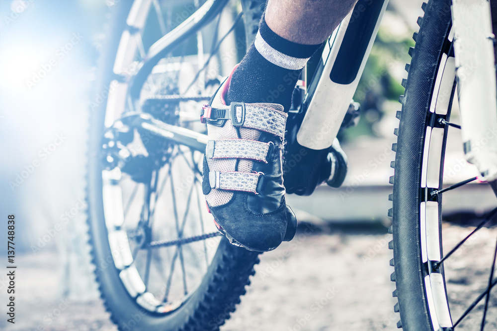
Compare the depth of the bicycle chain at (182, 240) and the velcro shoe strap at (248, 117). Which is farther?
That's the bicycle chain.
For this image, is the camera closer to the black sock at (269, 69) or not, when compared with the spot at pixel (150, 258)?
Yes
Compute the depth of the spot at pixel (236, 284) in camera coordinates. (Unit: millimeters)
The camera is 782 mm from the spot at pixel (236, 284).
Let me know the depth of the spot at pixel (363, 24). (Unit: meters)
It's about 0.688 m away.
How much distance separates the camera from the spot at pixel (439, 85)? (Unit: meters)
The spot at pixel (439, 85) sits about 0.639 m away.
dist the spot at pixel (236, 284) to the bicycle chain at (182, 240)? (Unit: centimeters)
About 14.6 cm apart.
